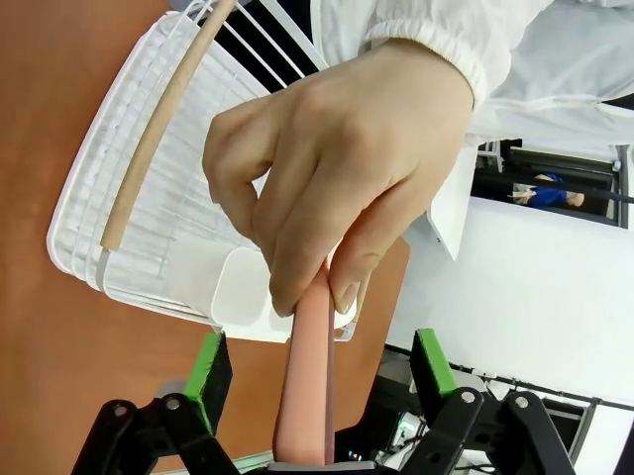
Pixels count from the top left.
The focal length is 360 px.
**How far into the scene is point 595,438, counting from the camera in centimetres? Reply in plain English.**
About 281.6 cm.

**Depth ordering question: point 470,212 in front of point 110,348 relative to the camera? (Y/N)**
N

**Looking at this photo, what's the depth of point 18,308 in centimetres? Reply in plain English.**
26.2 cm.

